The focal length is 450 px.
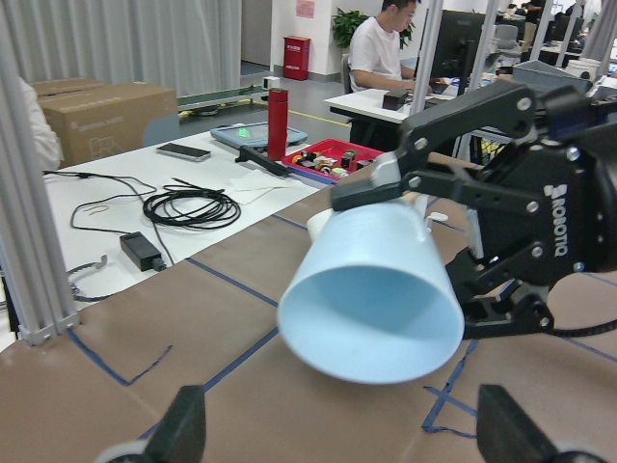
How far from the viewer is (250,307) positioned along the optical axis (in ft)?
2.279

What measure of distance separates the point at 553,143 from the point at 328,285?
14.4 centimetres

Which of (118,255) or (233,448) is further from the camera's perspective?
(118,255)

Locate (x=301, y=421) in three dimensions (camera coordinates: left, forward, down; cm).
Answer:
(1.1, 52.5, 22.0)

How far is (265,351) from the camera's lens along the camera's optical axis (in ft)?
2.020

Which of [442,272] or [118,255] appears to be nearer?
[442,272]

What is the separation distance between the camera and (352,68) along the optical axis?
2.653m

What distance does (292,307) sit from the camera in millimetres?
246

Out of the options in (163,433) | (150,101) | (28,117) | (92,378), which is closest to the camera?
(163,433)

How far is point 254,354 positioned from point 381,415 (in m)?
0.184

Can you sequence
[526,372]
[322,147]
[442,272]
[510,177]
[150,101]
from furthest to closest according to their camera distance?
[150,101] → [322,147] → [526,372] → [510,177] → [442,272]

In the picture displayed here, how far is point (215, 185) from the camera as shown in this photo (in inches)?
49.23

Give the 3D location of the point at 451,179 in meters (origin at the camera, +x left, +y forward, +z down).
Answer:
(-0.076, 0.241, -0.029)

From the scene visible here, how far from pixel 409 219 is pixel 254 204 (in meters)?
0.947

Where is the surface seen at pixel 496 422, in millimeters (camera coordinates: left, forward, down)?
(-54, 131, 55)

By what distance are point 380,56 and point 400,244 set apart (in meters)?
2.598

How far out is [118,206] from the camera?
3.595 feet

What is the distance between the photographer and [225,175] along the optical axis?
1.323 meters

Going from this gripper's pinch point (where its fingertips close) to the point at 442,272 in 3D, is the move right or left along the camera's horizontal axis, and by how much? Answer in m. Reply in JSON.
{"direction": "right", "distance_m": 0.051}

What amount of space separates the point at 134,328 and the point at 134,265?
28.9 cm

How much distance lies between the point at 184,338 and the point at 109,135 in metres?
2.636

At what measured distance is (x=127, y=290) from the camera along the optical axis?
700 mm

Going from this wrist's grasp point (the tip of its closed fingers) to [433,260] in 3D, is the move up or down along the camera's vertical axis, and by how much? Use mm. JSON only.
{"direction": "up", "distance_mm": 44}

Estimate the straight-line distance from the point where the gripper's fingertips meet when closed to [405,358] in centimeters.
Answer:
8.7

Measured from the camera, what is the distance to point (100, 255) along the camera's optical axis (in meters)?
0.912

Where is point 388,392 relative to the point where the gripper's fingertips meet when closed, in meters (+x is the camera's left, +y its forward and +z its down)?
(-0.087, 0.415, 0.146)

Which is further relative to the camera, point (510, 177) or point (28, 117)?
point (28, 117)
